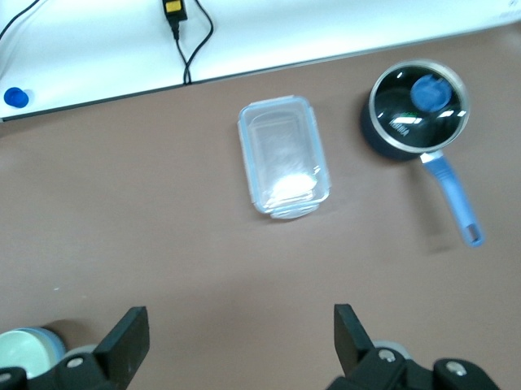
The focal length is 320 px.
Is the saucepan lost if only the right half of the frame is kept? No
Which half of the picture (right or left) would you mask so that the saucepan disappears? Right
